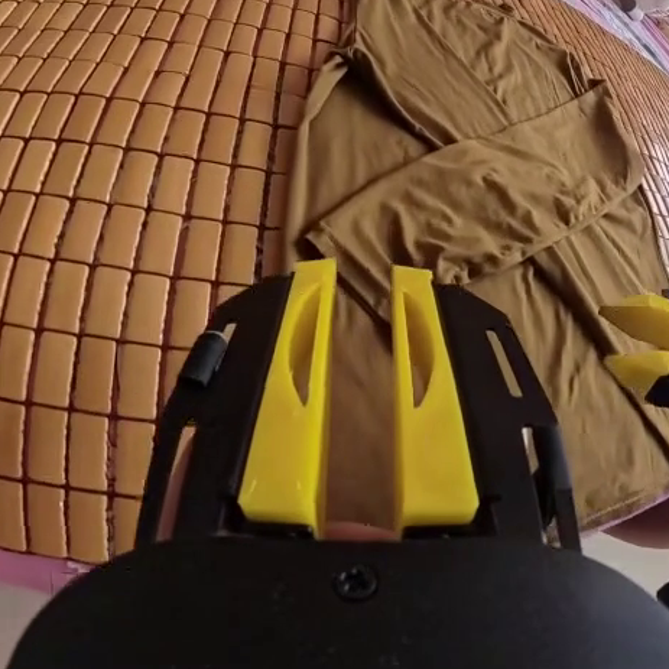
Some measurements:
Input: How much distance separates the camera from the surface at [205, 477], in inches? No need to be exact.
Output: It's 3 inches away.
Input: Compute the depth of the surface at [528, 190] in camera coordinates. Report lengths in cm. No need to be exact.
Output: About 33 centimetres from the camera.
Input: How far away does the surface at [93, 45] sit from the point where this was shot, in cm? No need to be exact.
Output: Depth: 24 centimetres.
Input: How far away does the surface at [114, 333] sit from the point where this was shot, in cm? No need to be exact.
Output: I'd say 21 centimetres.
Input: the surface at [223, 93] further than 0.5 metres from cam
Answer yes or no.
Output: no
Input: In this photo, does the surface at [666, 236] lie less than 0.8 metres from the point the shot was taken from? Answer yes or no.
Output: yes
